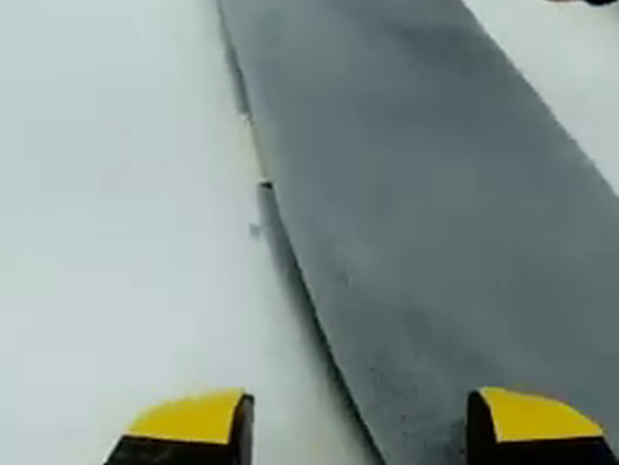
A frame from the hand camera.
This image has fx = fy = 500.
Estimate the distance from the camera to point 100,209. Answer: 17.0 centimeters
Checking: how far is point 67,428 from my camera right now? Answer: 12.3 centimeters
Out of point 145,176 and point 15,383, which one is the farther away? Answer: Point 145,176
In this picture, how far from the camera is point 451,32? Answer: 26.6 centimeters
Could you tell me how far apart point 568,435 and point 67,428 really are? Answer: 12.5 centimeters
